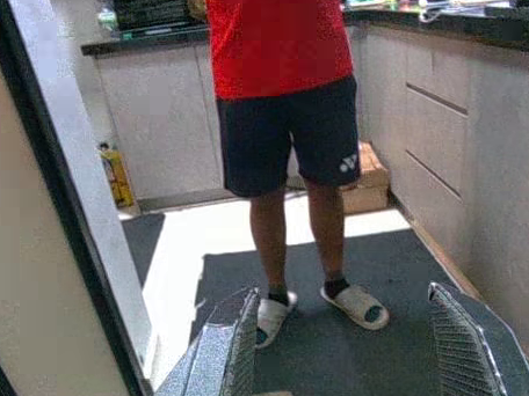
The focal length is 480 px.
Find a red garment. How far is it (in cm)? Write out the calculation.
Location: (277, 35)
Edges: (211, 34), (342, 21)
Size in the image = sqrt((342 - 211)**2 + (34 - 21)**2) = 132 px
True size ~ 29.9 cm
Distance from the camera = focal length * true size / size in the image = 480 * 29.9 / 132 = 108.7 cm
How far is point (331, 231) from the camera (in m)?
1.38
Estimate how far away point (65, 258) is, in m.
0.93
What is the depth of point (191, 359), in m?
0.08
